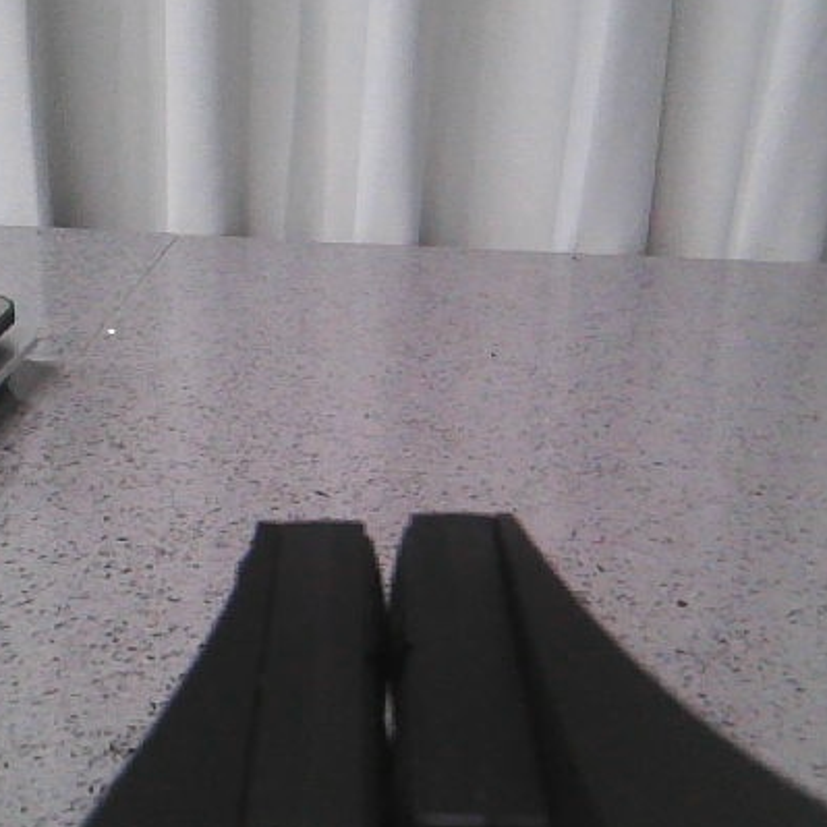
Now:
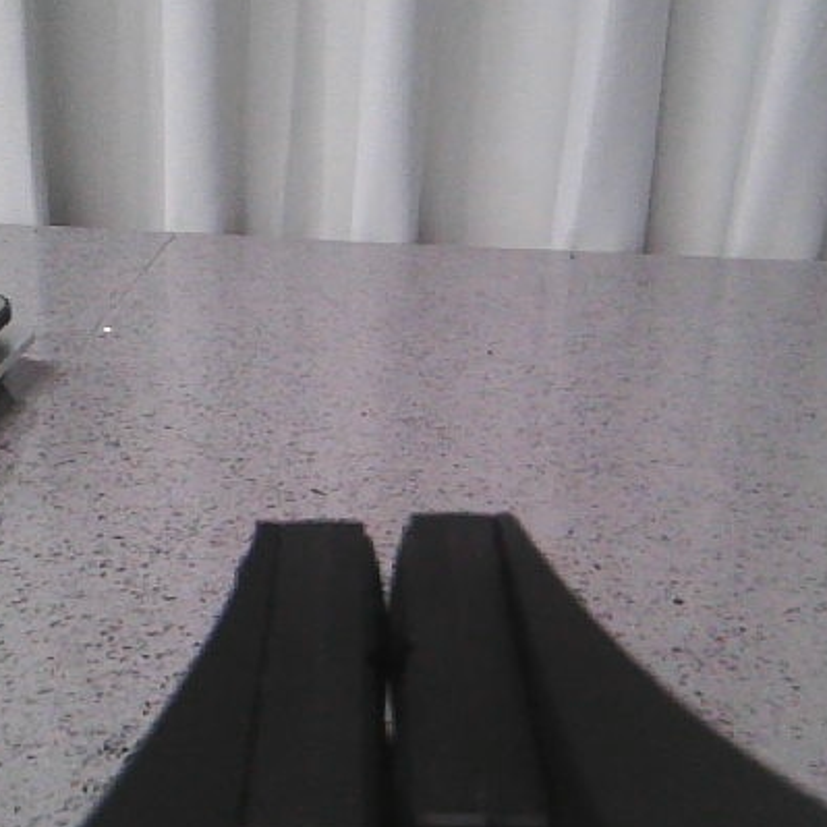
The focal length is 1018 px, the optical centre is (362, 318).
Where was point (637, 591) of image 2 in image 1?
[640, 593]
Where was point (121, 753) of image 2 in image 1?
[127, 754]
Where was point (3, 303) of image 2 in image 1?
[6, 305]
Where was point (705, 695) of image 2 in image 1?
[709, 697]
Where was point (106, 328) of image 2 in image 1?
[110, 330]
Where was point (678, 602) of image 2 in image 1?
[682, 604]
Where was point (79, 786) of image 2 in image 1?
[86, 787]
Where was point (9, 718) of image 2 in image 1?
[15, 718]
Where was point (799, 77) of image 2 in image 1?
[801, 80]
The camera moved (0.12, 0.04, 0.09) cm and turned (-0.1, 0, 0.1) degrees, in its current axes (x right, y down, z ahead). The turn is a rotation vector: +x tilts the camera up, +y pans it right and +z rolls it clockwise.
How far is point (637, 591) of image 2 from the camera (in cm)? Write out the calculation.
Match in image 1: (640, 593)
Lens distortion: small
With the camera's turn undone = (640, 593) rotated by (0.1, 0, -0.1) degrees = (640, 591)
Shift in x = 640 - 637 = 3 px, too small to triangulate
Depth ≈ 32.2 cm
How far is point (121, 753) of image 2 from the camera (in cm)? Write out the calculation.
Match in image 1: (127, 754)
Lens distortion: small
With the camera's turn undone = (127, 754) rotated by (0.1, 0, -0.1) degrees = (128, 752)
Shift in x = 128 - 121 = 7 px, too small to triangulate
Depth ≈ 24.6 cm
